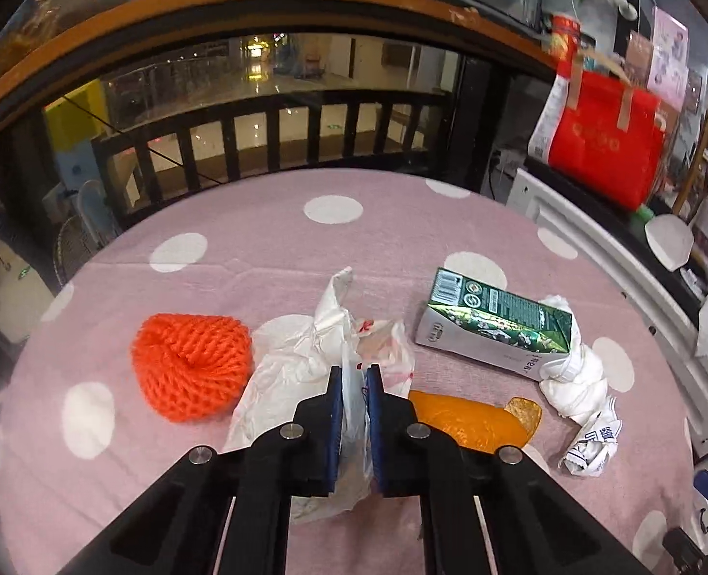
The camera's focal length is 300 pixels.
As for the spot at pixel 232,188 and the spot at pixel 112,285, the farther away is the spot at pixel 232,188.
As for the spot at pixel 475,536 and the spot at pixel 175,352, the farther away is the spot at pixel 175,352.
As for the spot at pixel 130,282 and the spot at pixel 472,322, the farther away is the spot at pixel 130,282.
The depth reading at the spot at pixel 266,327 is 22.5 cm.
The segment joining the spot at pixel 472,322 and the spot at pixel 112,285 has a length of 34.4 cm.
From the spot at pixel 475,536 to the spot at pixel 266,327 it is 20.7 cm.
